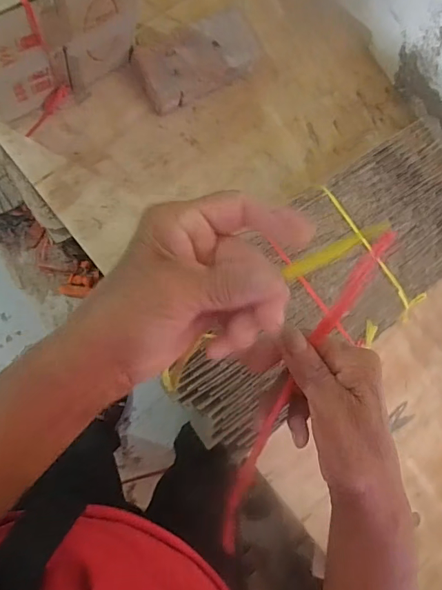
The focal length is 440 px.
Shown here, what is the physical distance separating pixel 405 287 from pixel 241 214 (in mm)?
597

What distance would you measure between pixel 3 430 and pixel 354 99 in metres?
0.955

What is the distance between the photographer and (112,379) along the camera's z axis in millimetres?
236

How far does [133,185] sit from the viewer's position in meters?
0.850

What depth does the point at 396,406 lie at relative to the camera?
90.9cm

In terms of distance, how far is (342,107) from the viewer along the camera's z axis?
944mm

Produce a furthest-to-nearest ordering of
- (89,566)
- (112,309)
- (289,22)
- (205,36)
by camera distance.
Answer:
1. (289,22)
2. (205,36)
3. (89,566)
4. (112,309)

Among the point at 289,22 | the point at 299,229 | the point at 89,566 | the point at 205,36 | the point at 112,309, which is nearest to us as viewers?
the point at 112,309

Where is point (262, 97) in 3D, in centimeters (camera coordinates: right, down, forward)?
(8.7, -41.5, 92.6)

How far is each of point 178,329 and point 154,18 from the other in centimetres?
89.0

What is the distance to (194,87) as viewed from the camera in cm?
84.2

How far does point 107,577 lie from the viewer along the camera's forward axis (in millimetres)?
294

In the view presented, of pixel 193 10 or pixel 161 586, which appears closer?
pixel 161 586

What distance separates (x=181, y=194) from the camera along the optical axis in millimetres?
879

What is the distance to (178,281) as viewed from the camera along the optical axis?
0.215 meters

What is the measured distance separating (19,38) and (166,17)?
0.392 meters

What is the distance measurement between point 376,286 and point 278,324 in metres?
0.563

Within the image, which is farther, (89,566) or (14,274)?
(14,274)

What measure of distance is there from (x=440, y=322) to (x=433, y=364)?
3.63 inches

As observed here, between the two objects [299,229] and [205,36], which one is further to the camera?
[205,36]

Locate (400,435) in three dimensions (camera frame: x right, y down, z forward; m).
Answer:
(0.363, 0.283, 0.902)

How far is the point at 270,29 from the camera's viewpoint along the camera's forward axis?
92.5 cm

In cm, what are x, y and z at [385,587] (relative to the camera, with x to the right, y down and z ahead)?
(9.7, 17.2, 26.4)
